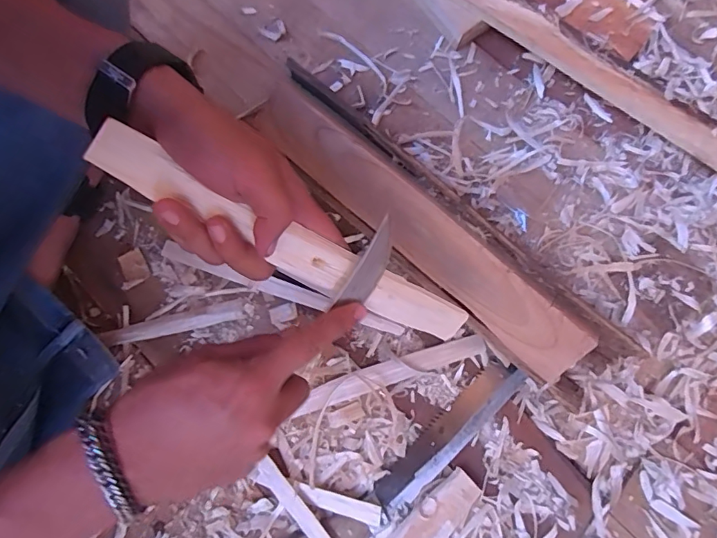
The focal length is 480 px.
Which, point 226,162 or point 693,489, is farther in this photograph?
point 693,489

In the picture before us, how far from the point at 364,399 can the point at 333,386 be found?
0.033 metres

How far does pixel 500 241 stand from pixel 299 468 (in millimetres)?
283

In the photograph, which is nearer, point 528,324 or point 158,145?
point 158,145

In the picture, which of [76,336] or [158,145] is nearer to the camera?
[158,145]

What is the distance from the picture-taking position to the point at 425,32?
561 millimetres

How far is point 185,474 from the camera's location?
261 millimetres

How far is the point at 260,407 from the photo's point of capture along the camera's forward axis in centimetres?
26.5

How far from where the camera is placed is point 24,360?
0.417 m

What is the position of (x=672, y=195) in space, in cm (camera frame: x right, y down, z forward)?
(33.2, -7.8, 51.1)

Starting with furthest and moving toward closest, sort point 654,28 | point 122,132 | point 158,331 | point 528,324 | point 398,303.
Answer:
point 654,28 > point 158,331 > point 528,324 > point 398,303 > point 122,132

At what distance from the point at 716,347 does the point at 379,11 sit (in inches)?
20.12

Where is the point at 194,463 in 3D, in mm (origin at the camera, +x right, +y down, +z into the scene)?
(-88, 104, 260)

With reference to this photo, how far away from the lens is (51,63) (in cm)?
27.2

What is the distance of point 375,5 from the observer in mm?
570

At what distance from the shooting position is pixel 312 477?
1.485ft

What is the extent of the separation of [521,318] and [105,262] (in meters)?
0.419

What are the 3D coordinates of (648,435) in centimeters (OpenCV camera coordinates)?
(27.8, 15.9, 46.4)

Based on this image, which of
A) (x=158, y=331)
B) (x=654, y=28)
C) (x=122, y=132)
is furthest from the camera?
(x=654, y=28)

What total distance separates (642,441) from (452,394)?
0.610 feet

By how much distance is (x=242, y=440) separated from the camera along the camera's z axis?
265mm

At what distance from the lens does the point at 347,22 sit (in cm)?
56.4

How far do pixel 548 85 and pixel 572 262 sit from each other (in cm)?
20.5
